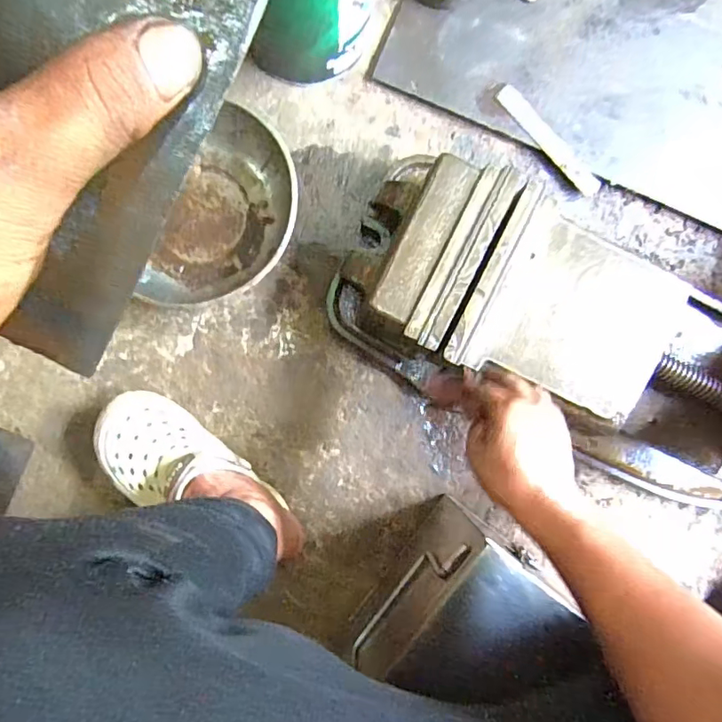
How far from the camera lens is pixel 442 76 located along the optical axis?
70.0 centimetres

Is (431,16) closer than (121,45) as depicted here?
No

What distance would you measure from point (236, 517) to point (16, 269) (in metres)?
0.360

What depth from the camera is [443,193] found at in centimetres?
55.5

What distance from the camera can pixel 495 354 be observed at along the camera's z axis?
54.3 centimetres

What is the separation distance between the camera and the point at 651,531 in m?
0.686

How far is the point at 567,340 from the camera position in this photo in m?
0.553

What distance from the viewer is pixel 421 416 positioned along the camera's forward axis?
67.3cm

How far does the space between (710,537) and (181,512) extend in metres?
0.677

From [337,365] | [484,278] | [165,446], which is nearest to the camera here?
[484,278]

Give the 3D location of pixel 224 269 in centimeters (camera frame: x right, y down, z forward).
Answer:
(-17.0, -11.1, 66.9)

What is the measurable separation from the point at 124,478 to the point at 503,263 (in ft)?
1.592

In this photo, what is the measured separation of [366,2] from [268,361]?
1.367 feet

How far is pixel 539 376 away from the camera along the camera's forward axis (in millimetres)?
545

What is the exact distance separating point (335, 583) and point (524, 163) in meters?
0.590

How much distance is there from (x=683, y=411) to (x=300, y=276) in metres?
0.479

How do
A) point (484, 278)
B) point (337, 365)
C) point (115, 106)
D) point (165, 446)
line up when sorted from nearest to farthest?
point (115, 106)
point (484, 278)
point (165, 446)
point (337, 365)

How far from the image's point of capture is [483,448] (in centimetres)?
43.1

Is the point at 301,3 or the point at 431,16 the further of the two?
the point at 431,16

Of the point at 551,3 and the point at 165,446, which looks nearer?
the point at 165,446

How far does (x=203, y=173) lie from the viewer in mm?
684

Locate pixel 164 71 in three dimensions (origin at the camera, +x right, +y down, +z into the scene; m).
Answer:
(-0.047, -0.068, 0.132)

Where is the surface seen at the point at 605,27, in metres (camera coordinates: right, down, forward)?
(0.316, -0.430, 0.722)
